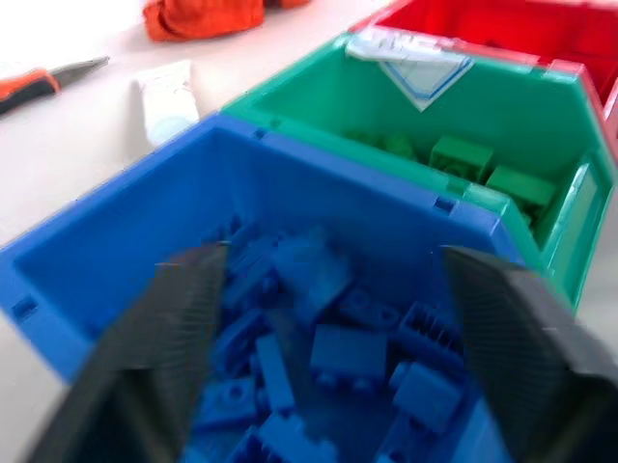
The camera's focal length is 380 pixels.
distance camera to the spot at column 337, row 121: 26.9 cm
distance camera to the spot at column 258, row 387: 17.3 cm
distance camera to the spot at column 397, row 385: 15.7 cm
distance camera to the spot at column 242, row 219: 22.7 cm
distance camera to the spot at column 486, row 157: 23.5 cm
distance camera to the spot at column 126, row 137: 35.1 cm
